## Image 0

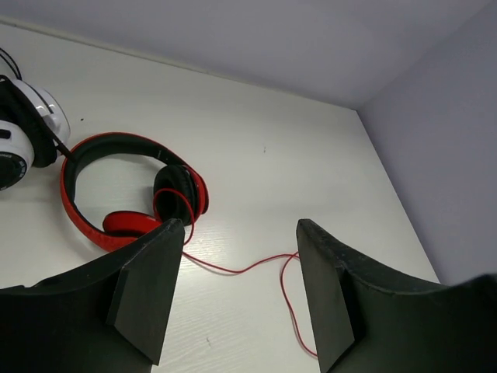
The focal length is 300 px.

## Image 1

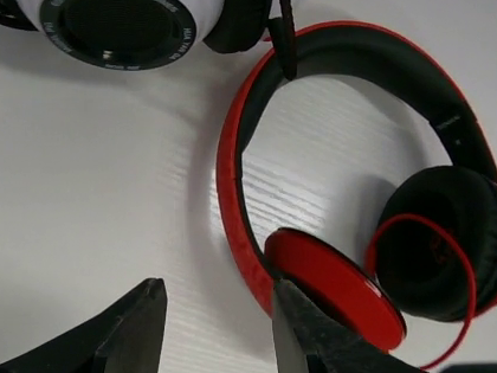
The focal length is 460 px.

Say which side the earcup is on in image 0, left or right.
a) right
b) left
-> b
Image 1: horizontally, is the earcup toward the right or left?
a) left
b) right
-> b
